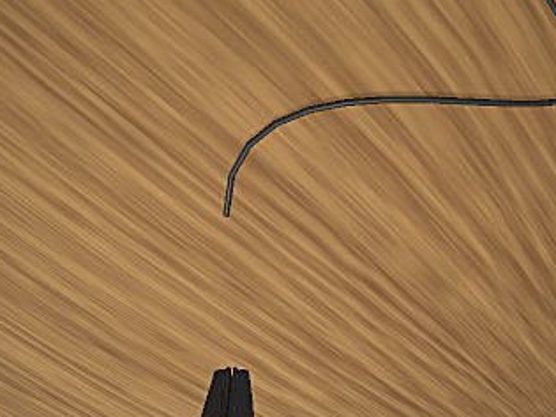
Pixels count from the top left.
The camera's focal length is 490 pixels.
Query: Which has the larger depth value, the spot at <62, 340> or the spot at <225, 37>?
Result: spot at <62, 340>
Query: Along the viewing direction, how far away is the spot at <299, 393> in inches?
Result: 13.1
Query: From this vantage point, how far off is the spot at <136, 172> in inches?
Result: 9.2
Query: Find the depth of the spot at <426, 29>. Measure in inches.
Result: 7.6
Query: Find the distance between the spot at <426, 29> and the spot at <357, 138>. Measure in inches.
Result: 2.4
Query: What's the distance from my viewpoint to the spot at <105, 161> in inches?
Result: 9.1
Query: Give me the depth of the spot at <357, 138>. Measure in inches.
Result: 8.8
